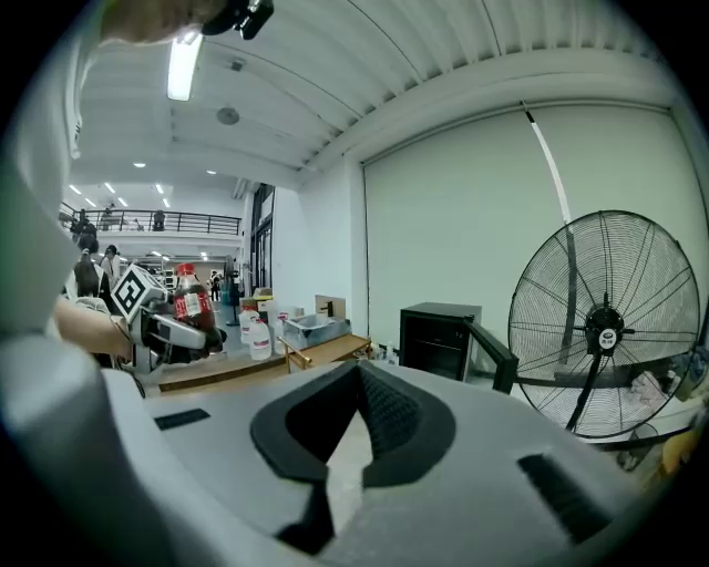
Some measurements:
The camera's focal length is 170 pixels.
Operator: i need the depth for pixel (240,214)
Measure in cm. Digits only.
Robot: 649.5
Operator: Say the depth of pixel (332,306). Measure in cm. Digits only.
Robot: 190.1
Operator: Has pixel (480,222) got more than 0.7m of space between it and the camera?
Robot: yep
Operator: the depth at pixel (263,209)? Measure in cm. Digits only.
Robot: 514.5
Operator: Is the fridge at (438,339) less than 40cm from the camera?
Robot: nope
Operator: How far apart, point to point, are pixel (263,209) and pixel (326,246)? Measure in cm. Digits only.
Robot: 464.2
